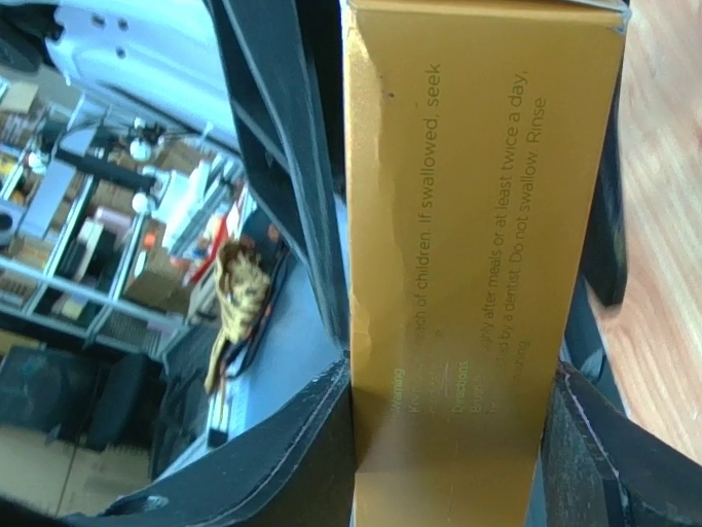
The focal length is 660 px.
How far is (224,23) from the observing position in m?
0.18

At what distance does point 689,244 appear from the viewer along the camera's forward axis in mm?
370

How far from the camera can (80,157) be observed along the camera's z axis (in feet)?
2.85

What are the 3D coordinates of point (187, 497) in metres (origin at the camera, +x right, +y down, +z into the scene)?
(-0.018, 0.026, 0.075)

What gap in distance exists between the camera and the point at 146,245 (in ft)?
14.36

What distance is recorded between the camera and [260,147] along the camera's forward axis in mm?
199

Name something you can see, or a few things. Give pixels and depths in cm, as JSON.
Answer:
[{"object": "gold carton", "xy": [476, 236], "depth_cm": 10.6}]

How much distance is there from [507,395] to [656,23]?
457 mm

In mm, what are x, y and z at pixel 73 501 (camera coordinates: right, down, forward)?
(-1435, 1256, 3649)

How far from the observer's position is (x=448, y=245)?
108 mm

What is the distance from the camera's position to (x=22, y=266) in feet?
14.13

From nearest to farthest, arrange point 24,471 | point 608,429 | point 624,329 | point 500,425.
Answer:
point 608,429, point 500,425, point 624,329, point 24,471

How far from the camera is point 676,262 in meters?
0.37

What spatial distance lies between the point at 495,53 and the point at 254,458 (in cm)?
6.4

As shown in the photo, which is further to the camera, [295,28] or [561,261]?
[295,28]

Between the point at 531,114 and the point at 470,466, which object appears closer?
the point at 531,114

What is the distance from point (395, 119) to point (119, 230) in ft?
15.28

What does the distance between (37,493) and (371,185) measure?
4.04 metres
